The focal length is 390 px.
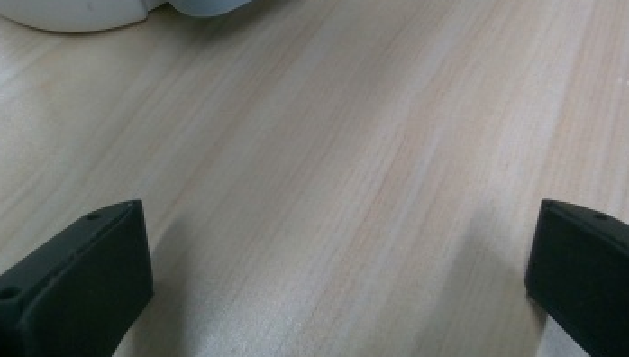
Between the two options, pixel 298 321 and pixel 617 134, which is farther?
pixel 617 134

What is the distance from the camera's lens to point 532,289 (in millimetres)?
95

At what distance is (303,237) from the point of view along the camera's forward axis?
0.340 feet

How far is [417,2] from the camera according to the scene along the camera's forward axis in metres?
0.150

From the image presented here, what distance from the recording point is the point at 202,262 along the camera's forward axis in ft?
0.325

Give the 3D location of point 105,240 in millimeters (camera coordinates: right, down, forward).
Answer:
(-38, 11, 69)

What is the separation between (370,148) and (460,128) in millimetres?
30

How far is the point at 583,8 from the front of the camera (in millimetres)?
152

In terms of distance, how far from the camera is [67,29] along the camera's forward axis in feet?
0.428

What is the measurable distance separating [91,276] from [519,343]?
9.4cm

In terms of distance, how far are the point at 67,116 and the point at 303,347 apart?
99mm

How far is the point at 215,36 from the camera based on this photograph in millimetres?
138

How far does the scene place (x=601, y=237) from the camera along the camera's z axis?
0.224 ft

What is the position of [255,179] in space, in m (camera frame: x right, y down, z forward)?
(-0.017, 0.000, 0.111)

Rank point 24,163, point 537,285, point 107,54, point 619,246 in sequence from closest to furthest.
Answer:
point 619,246 < point 537,285 < point 24,163 < point 107,54

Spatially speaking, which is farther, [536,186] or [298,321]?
[536,186]

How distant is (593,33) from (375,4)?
0.259 feet

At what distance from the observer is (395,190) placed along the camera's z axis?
11.2cm

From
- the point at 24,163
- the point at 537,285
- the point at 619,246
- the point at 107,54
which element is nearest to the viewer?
the point at 619,246

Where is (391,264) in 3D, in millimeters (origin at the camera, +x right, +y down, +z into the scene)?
(20, 22, 101)

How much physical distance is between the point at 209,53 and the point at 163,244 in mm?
69

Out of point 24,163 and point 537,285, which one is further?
point 24,163
